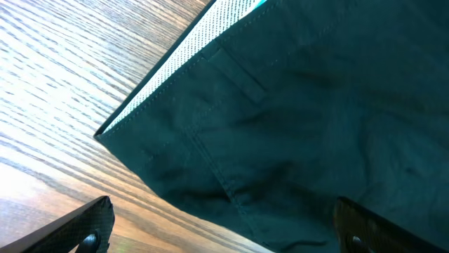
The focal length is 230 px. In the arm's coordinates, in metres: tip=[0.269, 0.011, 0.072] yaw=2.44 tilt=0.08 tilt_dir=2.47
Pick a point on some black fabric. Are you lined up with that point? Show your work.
Black fabric: at (295, 120)
Spot straight below the gripper: (214, 122)
Gap right in the picture: about 0.064 m
Gap up in the picture: about -0.001 m
Picture right, in the arm's axes = (cos(yaw), sin(yaw)) = (cos(2.44), sin(2.44)) = (-0.764, 0.645)
Picture up, in the arm's axes = (-sin(yaw), cos(yaw)) = (-0.645, -0.764)
Move = gap right * picture right + gap up * picture up = 0.064 * (-0.764, 0.645) + (-0.001) * (-0.645, -0.764) = (-0.048, 0.042) m
Goal = tip + move = (0.269, 0.011) + (-0.048, 0.042) = (0.221, 0.053) m
Distance to move = sqrt((-0.048)^2 + 0.042^2) = 0.064 m
Lined up (within 0.02 m)? 0.064 >= 0.02, so no
